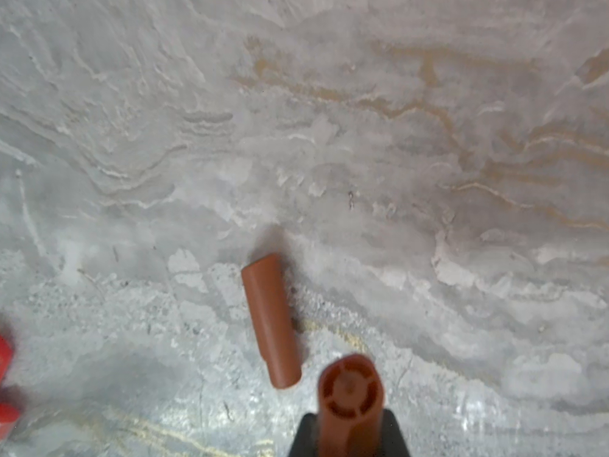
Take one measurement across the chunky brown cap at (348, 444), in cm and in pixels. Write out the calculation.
True span ≈ 1.1 cm
Edges: (316, 444), (379, 444)
Apparent span = 379 - 316 = 63 px
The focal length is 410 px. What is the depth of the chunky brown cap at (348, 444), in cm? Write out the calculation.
Depth = focal length * true span / apparent span = 410 * 1.1 / 63 = 7.2 cm
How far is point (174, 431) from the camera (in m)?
0.157
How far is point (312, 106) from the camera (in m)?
0.128
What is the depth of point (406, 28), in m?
0.120
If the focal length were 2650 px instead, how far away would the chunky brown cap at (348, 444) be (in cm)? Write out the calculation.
Depth = focal length * true span / apparent span = 2650 * 1.1 / 63 = 46.3 cm
